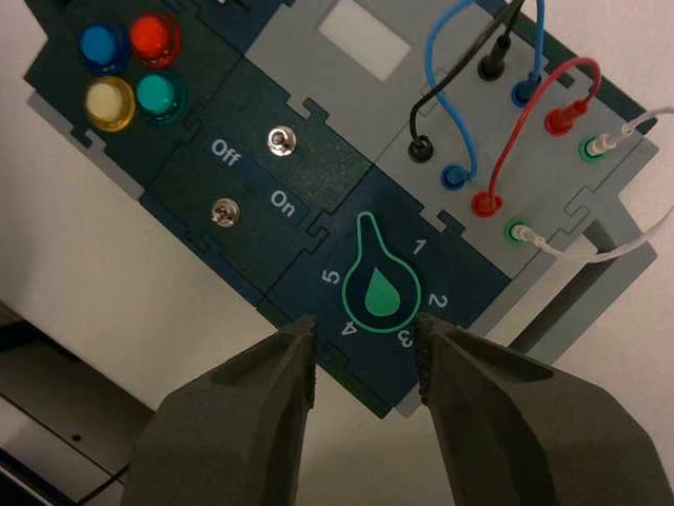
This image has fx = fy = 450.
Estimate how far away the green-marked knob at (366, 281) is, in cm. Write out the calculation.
Real size ~ 3.5 cm
Endpoints: (344, 298), (398, 258)
Apparent size = sqrt((398 - 344)**2 + (298 - 258)**2) = 67 px
Distance from the camera = focal length * real size / apparent size = 450 * 3.5 / 67 = 23.5 cm
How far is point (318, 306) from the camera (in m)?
0.261
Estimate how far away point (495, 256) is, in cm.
24.4
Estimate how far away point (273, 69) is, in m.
0.257
